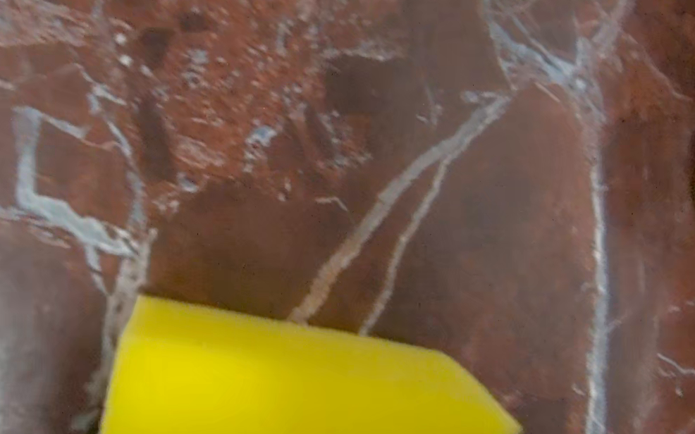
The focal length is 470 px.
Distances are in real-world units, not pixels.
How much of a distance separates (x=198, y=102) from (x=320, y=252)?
41 mm

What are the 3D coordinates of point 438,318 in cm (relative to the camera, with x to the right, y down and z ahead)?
(2.1, 2.3, 12.2)

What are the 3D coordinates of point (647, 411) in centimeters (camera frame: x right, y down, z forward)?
(8.1, 5.0, 14.9)

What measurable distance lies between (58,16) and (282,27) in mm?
45

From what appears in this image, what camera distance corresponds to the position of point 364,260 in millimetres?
113

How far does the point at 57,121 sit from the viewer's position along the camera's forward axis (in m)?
0.085

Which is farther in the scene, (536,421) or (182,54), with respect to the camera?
(536,421)

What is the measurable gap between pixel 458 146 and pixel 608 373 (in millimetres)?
74

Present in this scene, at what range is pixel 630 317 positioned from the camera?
143mm

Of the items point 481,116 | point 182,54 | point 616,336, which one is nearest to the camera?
point 182,54

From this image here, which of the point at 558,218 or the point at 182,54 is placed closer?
the point at 182,54

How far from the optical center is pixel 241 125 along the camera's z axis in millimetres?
99

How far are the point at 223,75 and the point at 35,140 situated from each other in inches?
1.55

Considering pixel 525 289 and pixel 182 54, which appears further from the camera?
pixel 525 289

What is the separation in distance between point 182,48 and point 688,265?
147 mm

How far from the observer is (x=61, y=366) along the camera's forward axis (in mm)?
90

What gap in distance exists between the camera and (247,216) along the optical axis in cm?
10.2

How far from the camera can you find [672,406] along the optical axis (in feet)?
0.497

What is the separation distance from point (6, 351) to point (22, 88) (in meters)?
0.048

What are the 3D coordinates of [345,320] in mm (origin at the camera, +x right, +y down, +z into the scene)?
(-1, 22, 112)

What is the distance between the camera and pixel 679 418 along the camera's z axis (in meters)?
0.153

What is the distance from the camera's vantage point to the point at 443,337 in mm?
122

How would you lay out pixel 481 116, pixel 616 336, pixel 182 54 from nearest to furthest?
pixel 182 54, pixel 481 116, pixel 616 336
